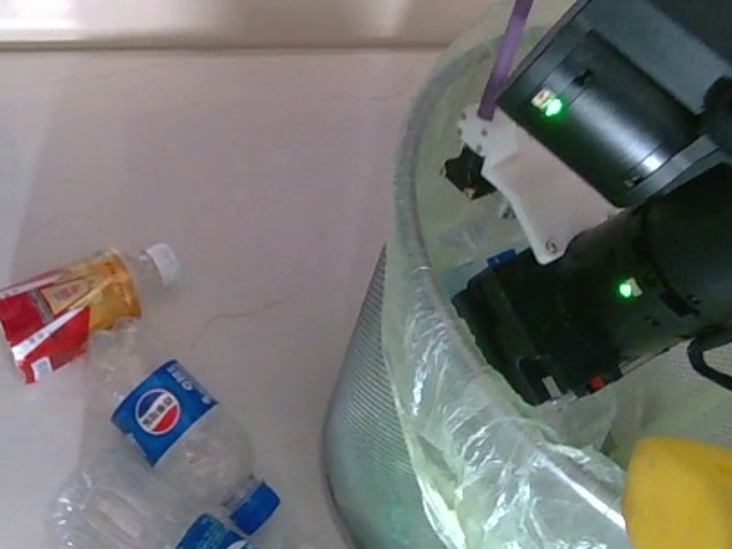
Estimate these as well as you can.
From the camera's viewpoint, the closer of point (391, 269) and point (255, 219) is point (391, 269).
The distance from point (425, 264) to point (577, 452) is 3.0 inches.
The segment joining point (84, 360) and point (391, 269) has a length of 12.1 inches.
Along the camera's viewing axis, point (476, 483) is 9.4 inches out.
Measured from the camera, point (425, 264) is 10.1 inches away.
